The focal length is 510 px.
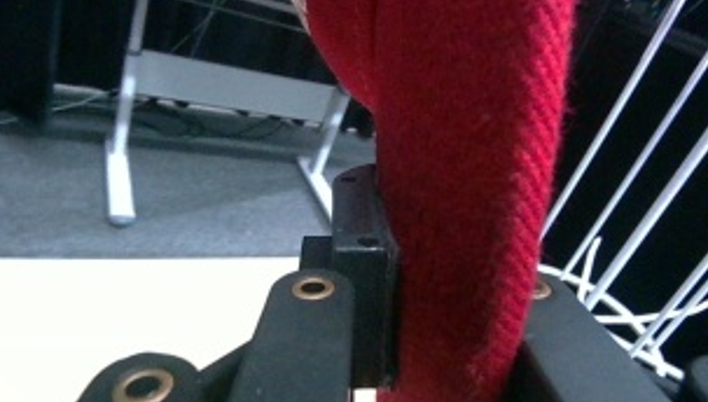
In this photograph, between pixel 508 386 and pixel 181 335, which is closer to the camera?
pixel 508 386

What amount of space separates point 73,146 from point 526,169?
6.092 ft

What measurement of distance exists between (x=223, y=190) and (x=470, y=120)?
68.30 inches

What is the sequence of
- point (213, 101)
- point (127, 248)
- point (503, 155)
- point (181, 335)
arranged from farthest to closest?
point (213, 101) > point (127, 248) > point (181, 335) > point (503, 155)

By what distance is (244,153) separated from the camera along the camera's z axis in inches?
79.04

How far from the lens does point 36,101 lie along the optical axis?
4.781 feet

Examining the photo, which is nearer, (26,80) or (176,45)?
(26,80)

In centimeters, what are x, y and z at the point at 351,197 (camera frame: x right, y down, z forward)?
(0.0, -0.1, 9.6)

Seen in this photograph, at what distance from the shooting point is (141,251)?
1.356 m

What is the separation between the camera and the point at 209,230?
153.1 centimetres

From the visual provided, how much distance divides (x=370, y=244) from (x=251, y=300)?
458 mm

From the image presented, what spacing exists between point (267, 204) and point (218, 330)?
131.6cm

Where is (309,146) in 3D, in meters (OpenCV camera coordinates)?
(-0.199, -0.245, 2.261)

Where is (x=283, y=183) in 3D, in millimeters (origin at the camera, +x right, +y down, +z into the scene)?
(-266, -67, 1918)

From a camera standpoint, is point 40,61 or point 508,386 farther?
point 40,61

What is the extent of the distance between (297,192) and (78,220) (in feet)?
2.511

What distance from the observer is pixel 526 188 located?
62 mm

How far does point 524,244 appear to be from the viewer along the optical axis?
0.064 m

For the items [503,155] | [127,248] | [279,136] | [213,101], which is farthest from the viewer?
[279,136]

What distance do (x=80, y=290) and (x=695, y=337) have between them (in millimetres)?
1301

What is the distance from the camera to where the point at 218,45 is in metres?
1.826

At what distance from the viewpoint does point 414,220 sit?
77 mm

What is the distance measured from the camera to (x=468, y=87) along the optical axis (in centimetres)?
6.3
